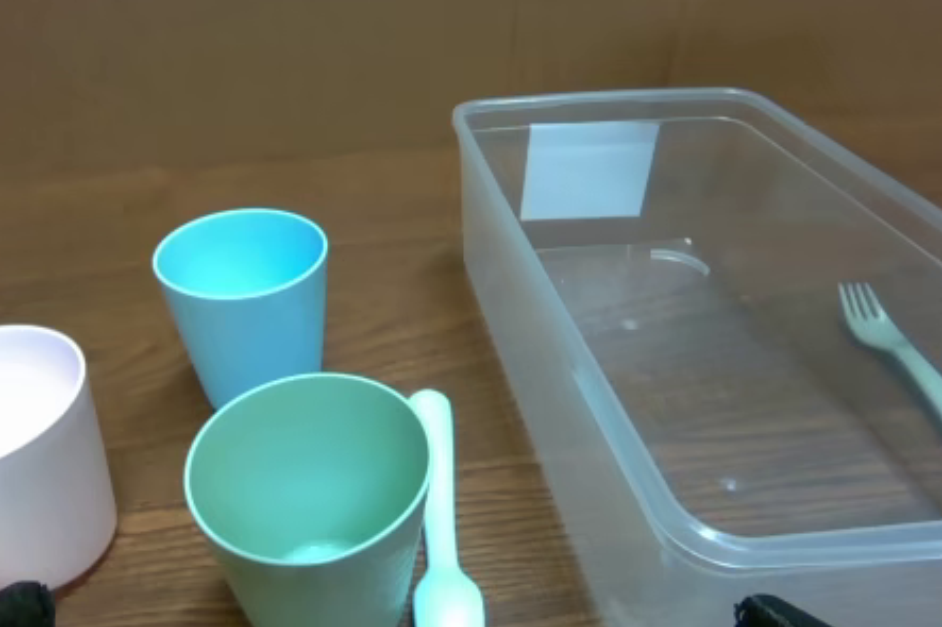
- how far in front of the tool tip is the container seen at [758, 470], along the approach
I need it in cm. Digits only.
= 19.2
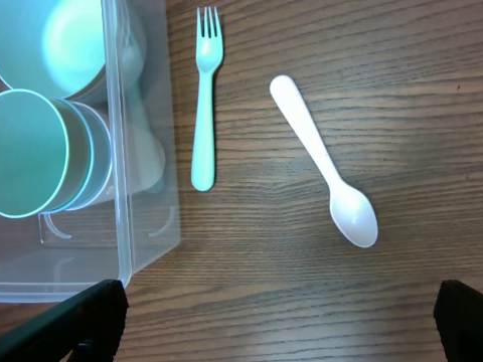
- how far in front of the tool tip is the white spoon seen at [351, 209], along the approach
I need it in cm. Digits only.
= 16.1
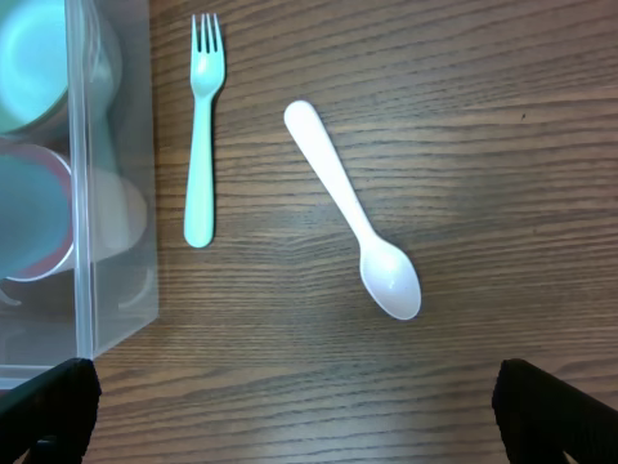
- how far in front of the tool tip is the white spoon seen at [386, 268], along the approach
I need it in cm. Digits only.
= 16.2
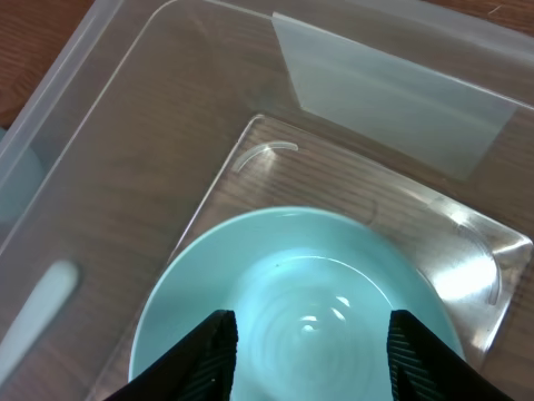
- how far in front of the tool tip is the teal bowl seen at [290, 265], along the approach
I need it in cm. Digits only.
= 6.2
